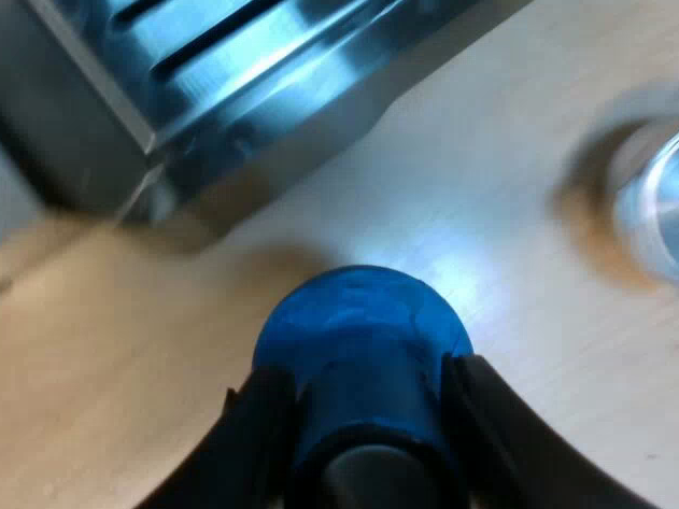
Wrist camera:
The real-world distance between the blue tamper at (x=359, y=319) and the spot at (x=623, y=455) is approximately 14.4 centimetres.
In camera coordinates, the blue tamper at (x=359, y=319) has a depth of 13.4 centimetres.
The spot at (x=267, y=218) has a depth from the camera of 21.9 centimetres.
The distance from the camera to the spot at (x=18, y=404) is 21.1 centimetres.
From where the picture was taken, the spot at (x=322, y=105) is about 16.9 centimetres away.
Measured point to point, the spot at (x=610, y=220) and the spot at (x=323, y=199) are 10.0 centimetres apart.
